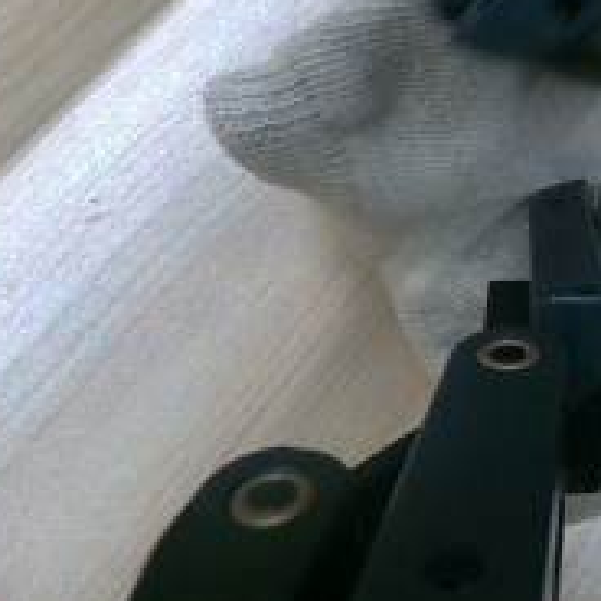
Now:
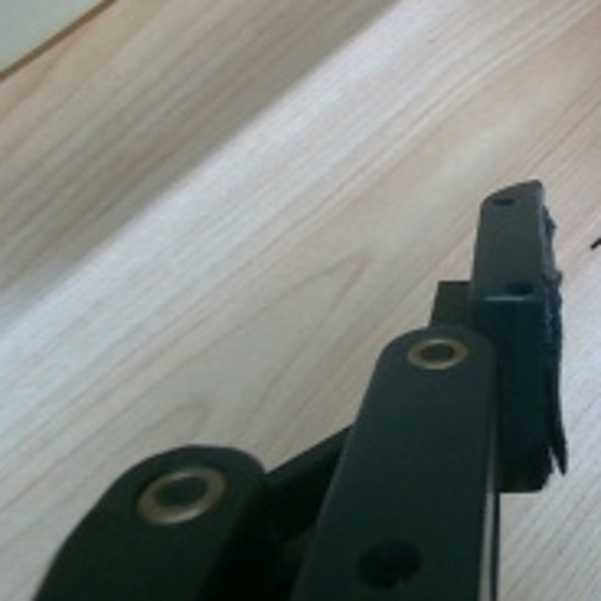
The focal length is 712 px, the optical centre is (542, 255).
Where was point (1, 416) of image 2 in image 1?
out of view
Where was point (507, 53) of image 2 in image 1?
[237, 191]
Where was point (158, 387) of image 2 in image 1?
out of view
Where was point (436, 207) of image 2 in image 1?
[127, 483]
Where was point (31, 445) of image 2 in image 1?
out of view
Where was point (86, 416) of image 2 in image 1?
out of view
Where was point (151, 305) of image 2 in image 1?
out of view
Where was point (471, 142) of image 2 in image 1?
[184, 355]
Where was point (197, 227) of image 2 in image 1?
out of view
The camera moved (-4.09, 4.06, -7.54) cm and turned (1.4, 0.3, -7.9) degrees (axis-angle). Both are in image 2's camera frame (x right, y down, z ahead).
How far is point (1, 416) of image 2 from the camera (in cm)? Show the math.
Match in image 1: out of view, so can't triangulate
Estimated depth ≈ 14.9 cm
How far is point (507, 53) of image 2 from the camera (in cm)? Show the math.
Match in image 1: (237, 191)
Lens distortion: small
With the camera's turn undone = (237, 191) rotated by (-1.4, -0.3, 7.9) degrees = (244, 167)
Shift in x = 244 - 507 = -263 px
Pixels from centre = 244 - 542 = -298 px
Depth = (focal length · move right - pixels from centre · move ahead) / shift = (712 · (-4.09) - (-298) · (-7.54)) / (-263) = (-2912.08 - 2246.92) / (-263) = -5159 / (-263) = 19.6 cm
